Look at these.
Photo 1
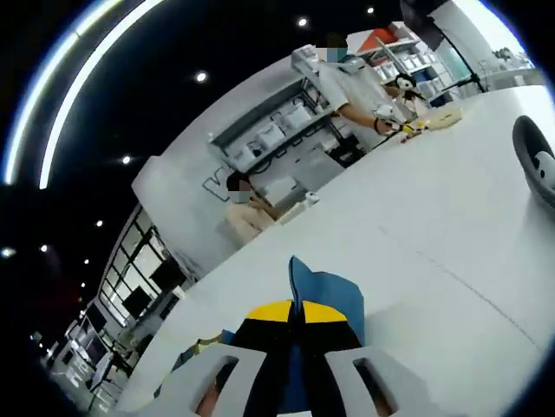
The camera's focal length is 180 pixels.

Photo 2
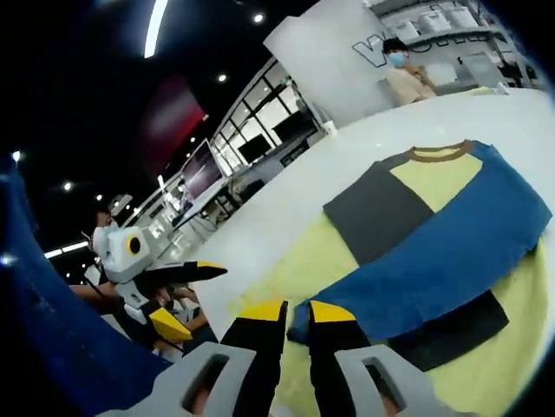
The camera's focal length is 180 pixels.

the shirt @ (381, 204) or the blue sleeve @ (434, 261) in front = The blue sleeve
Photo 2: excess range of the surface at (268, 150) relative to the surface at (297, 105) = 0.6 meters
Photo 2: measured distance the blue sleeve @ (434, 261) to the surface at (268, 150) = 3.2 meters
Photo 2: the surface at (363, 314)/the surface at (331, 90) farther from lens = The surface at (331, 90)
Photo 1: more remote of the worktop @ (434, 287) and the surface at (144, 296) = The surface at (144, 296)
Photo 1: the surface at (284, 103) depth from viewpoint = 2.4 meters
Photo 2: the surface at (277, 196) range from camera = 0.6 meters
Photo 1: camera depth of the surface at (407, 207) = 0.3 meters
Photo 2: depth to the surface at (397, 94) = 1.0 meters
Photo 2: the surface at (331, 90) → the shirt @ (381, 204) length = 2.7 meters
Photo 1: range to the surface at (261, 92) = 2.3 meters
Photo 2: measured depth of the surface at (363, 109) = 2.1 meters
